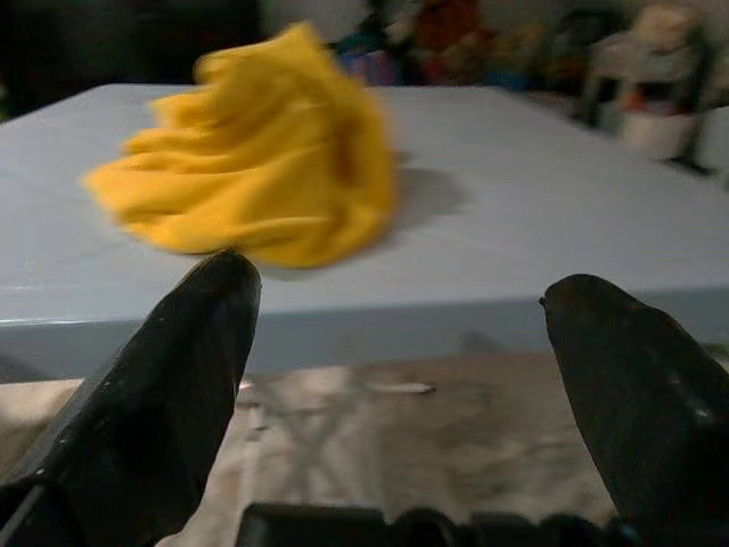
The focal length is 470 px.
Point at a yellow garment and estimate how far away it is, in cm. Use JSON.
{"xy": [262, 171], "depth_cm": 25.9}
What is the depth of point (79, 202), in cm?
34.4
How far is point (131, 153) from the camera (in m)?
0.35
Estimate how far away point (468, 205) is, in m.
0.33
